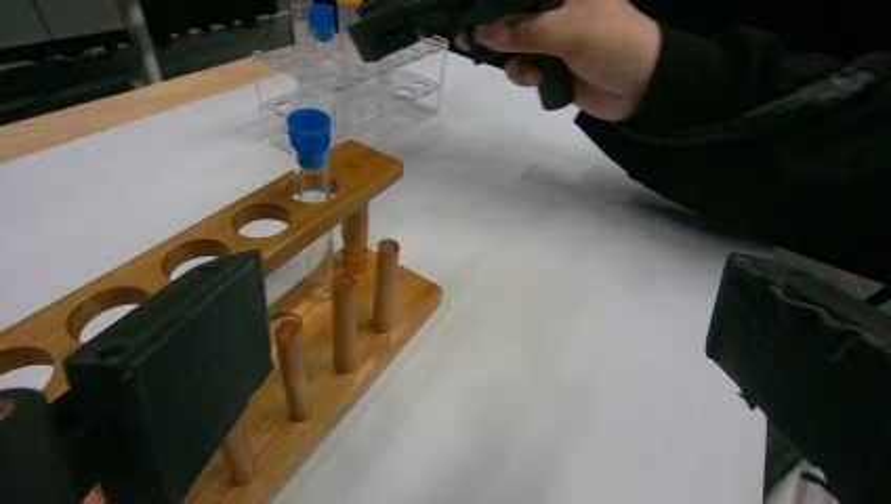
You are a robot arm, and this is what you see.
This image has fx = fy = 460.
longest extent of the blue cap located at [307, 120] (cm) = 2
